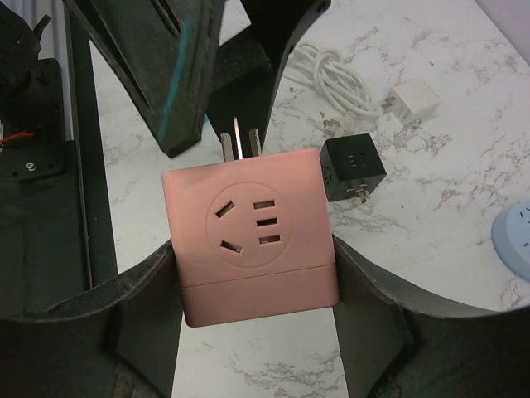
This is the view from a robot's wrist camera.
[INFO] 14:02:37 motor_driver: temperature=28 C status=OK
Between the black cube at 352,166 and the white charger at 414,99, which is nearer the lens? Answer: The black cube.
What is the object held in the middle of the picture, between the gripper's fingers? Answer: A pink plug adapter with socket slots
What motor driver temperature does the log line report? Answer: 28 C
What's the minimum gripper opening that fits around the white charger at 414,99, in inches? Answer: 2.5 inches.
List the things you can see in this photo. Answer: Pink adapter, black cube plug, white plug, coiled white cable, round blue and white object, black gripper, marbled surface
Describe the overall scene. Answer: A black gripper is holding a pink plug adapter above a white marbled surface. Behind it are a small black cube-shaped plug, a white plug and a coiled white cable, with part of a round blue and white object at the right edge. Dark robot or machine parts fill the left side.
